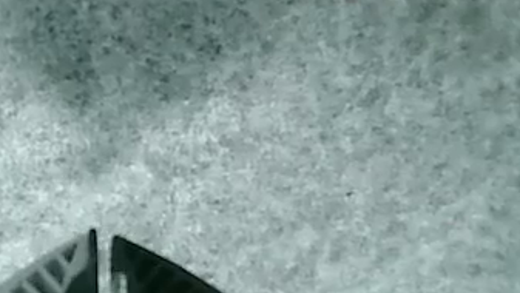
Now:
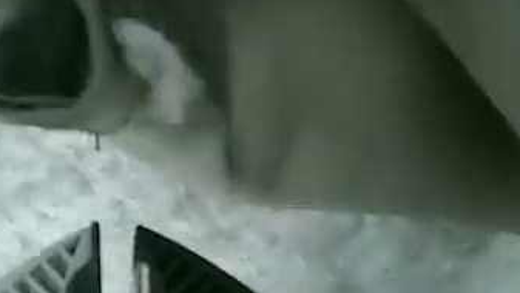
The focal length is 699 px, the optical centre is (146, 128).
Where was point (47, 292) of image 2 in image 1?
on the gripper
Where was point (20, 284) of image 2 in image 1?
on the gripper
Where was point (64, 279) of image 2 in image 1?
on the gripper
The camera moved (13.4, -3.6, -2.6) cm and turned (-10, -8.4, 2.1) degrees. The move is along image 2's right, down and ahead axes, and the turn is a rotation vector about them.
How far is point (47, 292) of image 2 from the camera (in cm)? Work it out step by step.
Same point in image 1: it moves with the camera, so can't triangulate
Estimated depth ≈ 10.8 cm
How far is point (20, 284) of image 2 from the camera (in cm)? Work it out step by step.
Same point in image 1: it moves with the camera, so can't triangulate
Estimated depth ≈ 11.0 cm
